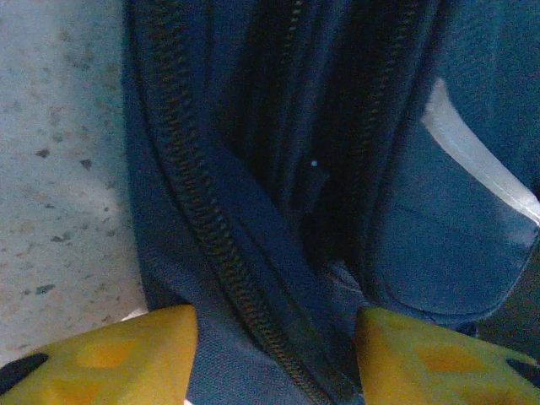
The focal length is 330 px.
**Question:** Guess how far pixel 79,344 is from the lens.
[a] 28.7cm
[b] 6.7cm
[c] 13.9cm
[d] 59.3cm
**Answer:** [b]

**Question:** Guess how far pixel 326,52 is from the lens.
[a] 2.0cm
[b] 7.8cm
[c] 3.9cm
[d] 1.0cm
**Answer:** [b]

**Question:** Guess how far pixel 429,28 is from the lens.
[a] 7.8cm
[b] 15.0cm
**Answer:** [a]

